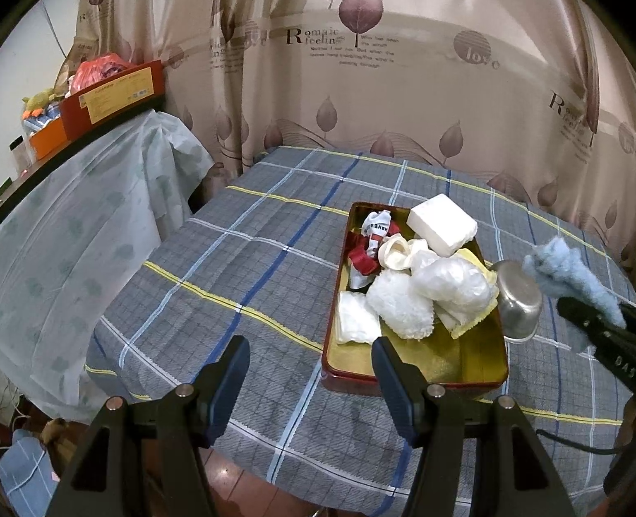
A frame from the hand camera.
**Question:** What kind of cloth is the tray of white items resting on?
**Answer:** It is resting on a grey-blue checked cloth with white, blue and yellow stripes.

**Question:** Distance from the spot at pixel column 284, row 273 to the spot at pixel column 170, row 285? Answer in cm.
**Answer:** I get 15.4cm.

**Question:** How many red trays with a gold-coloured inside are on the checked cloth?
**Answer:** There is one red tray with a gold-coloured inside.

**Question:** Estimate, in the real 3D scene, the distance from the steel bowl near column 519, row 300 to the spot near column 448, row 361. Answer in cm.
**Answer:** Looks like 12.2cm.

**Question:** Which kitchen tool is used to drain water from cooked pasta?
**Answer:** A colander

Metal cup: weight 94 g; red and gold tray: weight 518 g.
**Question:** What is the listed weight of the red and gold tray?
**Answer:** The red and gold tray is listed at 518 g.

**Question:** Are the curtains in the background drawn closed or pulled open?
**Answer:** Drawn closed

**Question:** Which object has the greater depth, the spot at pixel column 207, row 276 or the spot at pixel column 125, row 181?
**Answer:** It would be the spot at pixel column 125, row 181.

